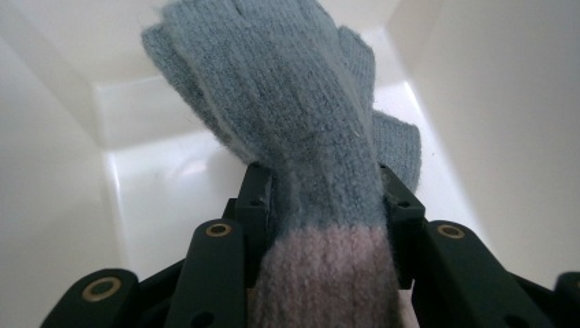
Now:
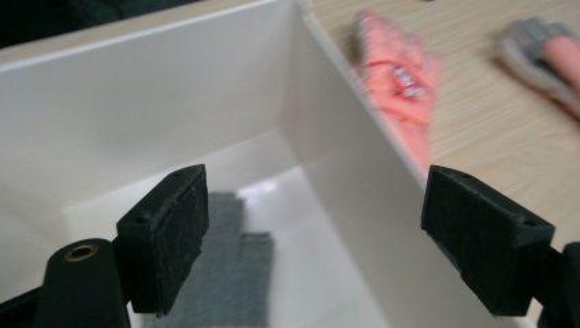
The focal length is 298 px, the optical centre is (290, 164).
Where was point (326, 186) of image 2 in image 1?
[459, 106]
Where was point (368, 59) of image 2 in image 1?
out of view
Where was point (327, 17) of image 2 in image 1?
out of view
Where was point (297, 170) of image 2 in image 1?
[405, 87]
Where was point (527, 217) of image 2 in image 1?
on the gripper
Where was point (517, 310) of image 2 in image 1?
on the gripper
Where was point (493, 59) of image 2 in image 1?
out of view
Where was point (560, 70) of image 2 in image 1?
out of view
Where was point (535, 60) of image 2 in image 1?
out of view
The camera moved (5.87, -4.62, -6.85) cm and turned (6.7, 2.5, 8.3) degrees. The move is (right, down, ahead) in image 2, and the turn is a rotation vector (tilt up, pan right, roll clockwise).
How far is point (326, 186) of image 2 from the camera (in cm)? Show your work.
Match in image 1: (459, 106)
Lens distortion: small
Corrected for the turn = (459, 106) rotated by (-6.7, -2.5, -8.3) degrees = (432, 121)
Parallax in x = 432 - 326 = 106 px
Pixels from centre = 432 - 290 = 142 px
Depth = (focal length · move right - pixels from centre · move ahead) / parallax = (298 · 5.87 - 142 · (-6.85)) / 106 = (1749.26 - (-972.7)) / 106 = 2721.96 / 106 = 25.7 cm
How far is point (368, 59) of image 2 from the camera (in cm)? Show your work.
Match in image 1: out of view, so can't triangulate
Depth by eye ≈ 29.6 cm
